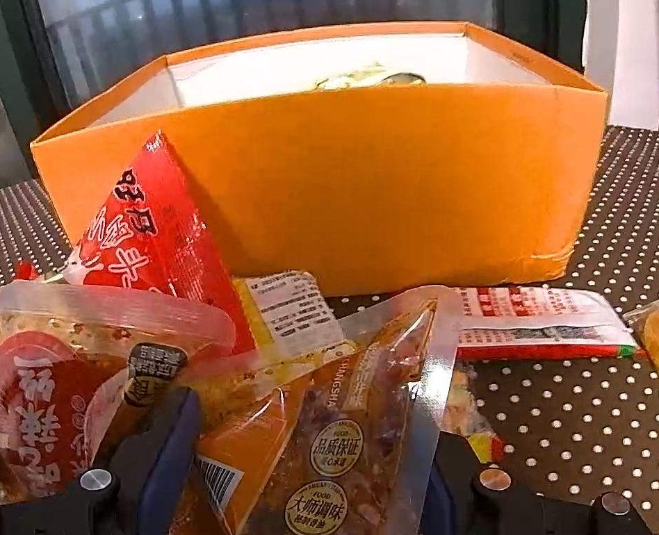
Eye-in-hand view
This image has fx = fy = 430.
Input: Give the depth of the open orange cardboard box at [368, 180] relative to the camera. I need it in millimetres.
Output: 187
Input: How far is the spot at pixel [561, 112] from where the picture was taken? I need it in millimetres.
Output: 165
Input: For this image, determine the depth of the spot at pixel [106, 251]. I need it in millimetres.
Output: 157
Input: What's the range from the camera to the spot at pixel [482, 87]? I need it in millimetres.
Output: 159
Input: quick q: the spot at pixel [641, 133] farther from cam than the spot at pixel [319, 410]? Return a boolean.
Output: true
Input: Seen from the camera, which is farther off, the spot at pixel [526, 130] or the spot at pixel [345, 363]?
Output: spot at pixel [526, 130]
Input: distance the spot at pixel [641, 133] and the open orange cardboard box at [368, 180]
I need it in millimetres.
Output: 441
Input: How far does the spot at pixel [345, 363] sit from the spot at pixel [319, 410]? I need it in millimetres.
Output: 15
